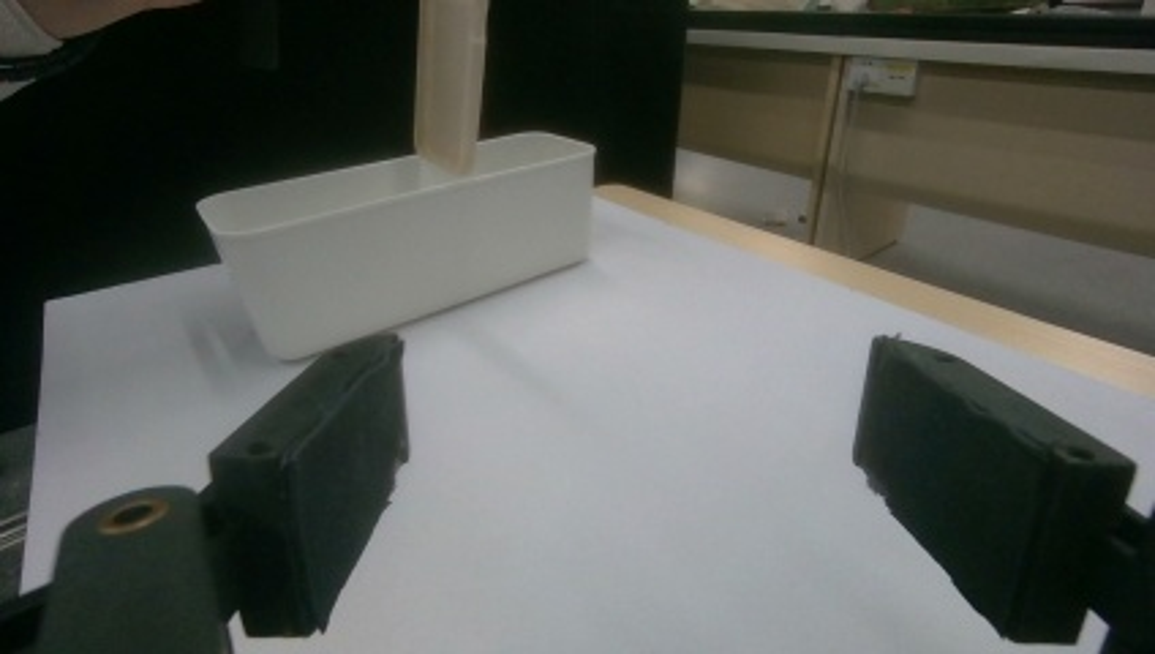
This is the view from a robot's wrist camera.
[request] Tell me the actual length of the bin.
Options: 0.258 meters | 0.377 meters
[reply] 0.258 meters
